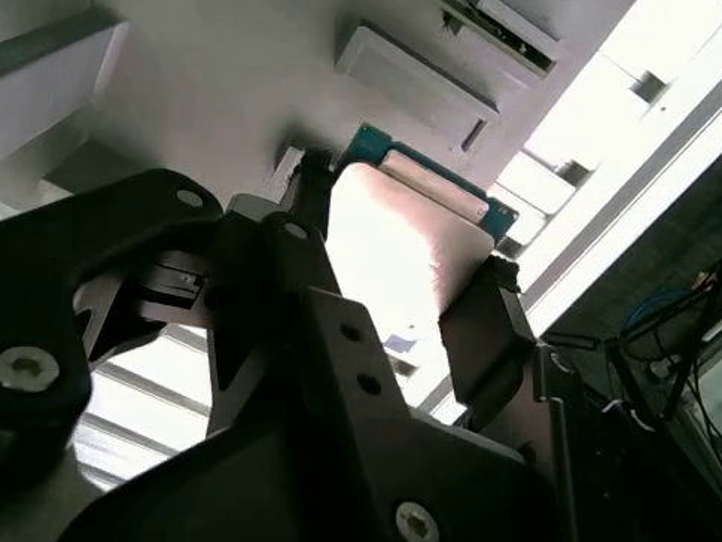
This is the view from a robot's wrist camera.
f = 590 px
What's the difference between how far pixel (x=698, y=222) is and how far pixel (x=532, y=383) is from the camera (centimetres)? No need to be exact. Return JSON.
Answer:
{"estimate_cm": 107}
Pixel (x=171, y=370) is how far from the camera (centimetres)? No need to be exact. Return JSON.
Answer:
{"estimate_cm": 29}
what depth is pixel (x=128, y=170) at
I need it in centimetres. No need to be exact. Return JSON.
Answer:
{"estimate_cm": 22}
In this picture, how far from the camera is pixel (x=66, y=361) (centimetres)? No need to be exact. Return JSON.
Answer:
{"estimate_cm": 7}
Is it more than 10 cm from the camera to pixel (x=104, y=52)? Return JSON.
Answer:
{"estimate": true}
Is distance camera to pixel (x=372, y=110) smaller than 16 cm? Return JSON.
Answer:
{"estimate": false}
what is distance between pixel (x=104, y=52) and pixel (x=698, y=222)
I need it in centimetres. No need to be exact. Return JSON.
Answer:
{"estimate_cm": 124}
